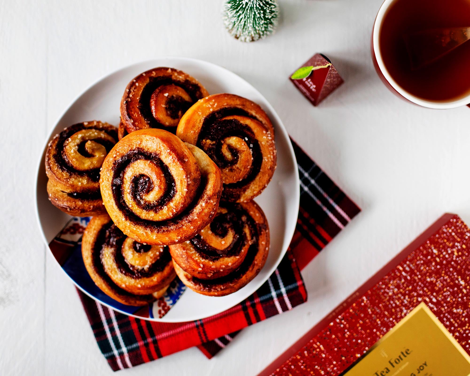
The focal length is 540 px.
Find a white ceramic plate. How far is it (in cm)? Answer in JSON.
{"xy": [269, 198], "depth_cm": 47.2}
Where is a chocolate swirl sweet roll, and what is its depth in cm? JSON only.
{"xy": [159, 187], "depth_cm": 38.0}
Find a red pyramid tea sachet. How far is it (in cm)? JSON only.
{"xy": [316, 78], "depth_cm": 45.2}
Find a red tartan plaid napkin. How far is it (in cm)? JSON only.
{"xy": [247, 312], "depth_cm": 48.5}
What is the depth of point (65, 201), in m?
0.43
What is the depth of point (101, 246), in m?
0.46
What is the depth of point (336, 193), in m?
0.48
